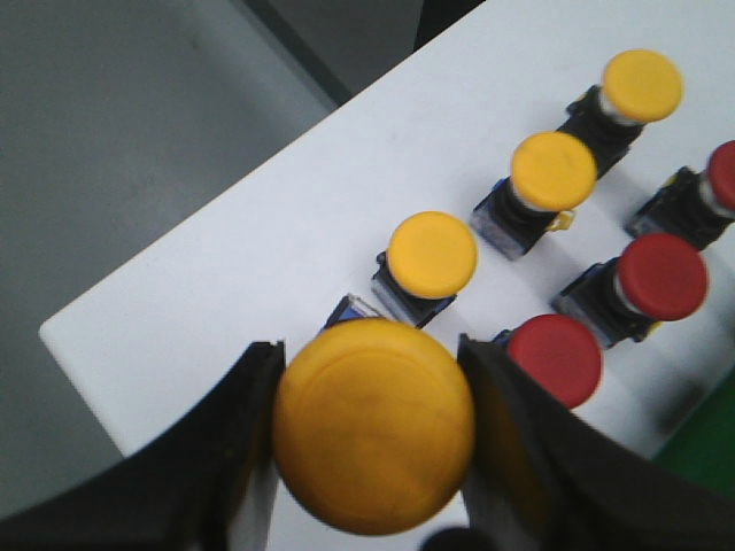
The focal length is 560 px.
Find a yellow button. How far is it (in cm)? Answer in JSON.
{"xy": [373, 412], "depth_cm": 10.1}
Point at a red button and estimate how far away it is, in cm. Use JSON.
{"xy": [555, 349], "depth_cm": 22.7}
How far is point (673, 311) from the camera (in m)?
0.236
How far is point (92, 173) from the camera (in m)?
1.146
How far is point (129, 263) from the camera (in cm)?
30.4
